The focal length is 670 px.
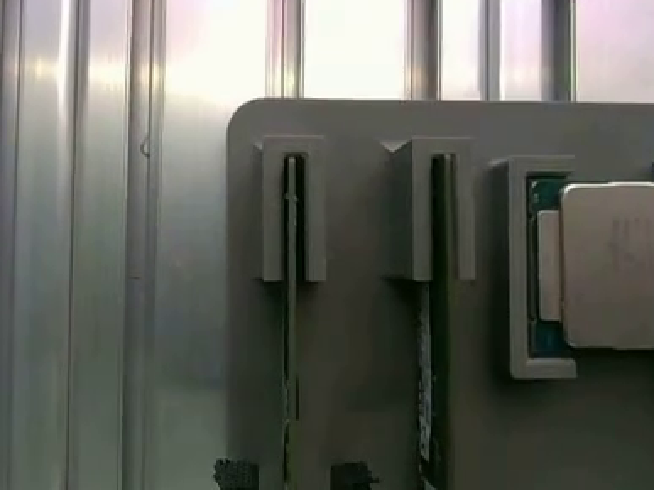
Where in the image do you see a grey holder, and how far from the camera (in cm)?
(365, 379), 18.2 cm

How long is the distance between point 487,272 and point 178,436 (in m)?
0.096

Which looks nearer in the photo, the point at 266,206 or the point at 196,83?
the point at 266,206

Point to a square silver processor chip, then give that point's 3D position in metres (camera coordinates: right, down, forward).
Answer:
(632, 264), at (0.078, 0.005, 0.179)

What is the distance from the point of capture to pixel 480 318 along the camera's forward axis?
0.186 m

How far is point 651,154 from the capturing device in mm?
196

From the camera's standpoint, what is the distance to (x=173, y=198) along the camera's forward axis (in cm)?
18.3

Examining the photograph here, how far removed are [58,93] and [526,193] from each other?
0.131 metres

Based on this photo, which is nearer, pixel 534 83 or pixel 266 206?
pixel 266 206

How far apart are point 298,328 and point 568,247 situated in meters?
0.073

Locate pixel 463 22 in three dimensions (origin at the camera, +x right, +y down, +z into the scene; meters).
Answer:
(0.039, -0.065, 0.197)

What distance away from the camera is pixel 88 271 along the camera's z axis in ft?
0.591

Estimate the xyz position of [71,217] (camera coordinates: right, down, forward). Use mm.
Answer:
(-71, -8, 180)

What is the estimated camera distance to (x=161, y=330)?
181 millimetres

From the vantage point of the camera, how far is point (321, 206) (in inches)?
6.32

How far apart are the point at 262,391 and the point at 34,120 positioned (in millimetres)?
99

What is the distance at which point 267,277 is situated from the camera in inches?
6.30

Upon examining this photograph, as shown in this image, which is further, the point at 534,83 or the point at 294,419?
the point at 534,83

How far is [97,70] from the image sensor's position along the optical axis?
0.182 metres
